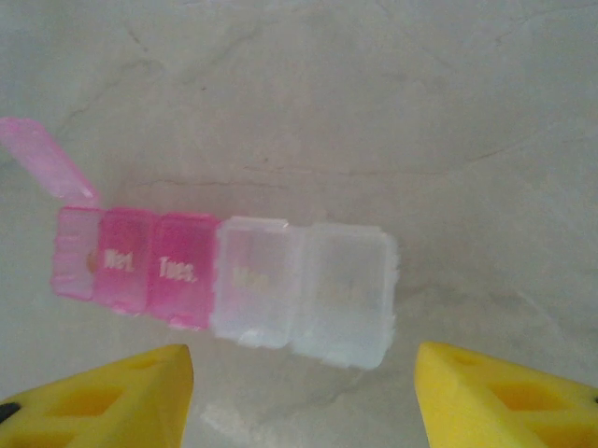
Taking its longest dimension, the pink lid at pixel (183, 247) measures about 3.9 centimetres.
